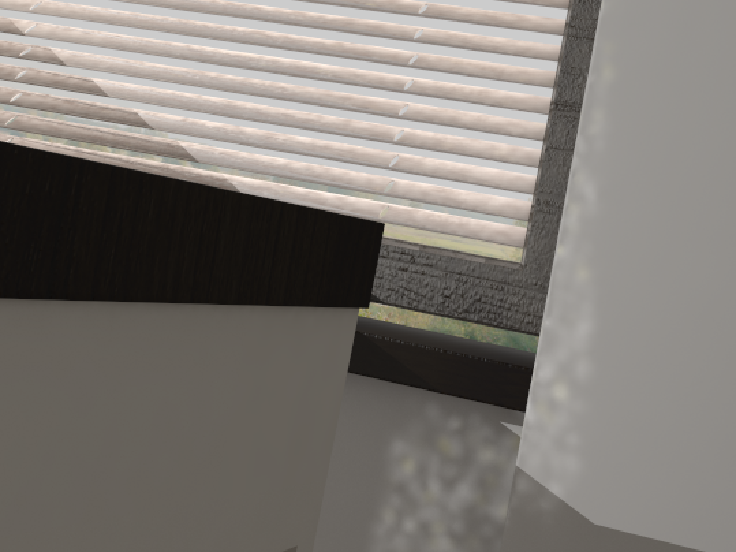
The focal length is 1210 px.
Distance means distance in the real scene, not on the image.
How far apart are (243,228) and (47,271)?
5.6 inches

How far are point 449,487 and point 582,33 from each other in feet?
1.91

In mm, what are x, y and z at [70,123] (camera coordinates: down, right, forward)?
(-226, -437, 1834)

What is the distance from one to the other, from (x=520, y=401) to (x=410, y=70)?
1058cm

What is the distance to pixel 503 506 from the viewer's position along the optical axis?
53.3 inches

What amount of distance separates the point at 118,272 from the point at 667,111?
32.1 inches

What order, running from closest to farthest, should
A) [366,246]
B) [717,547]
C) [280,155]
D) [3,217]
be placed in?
1. [3,217]
2. [366,246]
3. [717,547]
4. [280,155]

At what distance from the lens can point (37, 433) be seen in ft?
1.57

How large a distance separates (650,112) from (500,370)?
1.05 feet

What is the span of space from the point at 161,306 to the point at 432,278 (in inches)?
40.6

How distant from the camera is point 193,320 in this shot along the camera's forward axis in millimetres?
568

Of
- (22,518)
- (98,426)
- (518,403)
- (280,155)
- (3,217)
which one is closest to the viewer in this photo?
(3,217)

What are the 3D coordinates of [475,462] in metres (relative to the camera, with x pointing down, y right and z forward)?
(0.21, 0.12, 1.37)

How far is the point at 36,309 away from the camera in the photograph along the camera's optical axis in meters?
0.46

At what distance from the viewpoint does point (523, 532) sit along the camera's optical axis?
1.23 meters

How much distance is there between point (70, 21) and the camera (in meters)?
10.2

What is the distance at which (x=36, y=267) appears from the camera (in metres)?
0.45

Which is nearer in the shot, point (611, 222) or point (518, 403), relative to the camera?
point (611, 222)

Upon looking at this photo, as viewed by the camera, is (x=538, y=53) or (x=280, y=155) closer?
(x=538, y=53)

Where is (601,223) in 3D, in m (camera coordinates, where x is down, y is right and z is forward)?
(-0.05, 0.24, 1.21)

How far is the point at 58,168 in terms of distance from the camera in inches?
17.7

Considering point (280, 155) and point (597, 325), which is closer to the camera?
point (597, 325)

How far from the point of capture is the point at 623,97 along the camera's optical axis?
121 cm
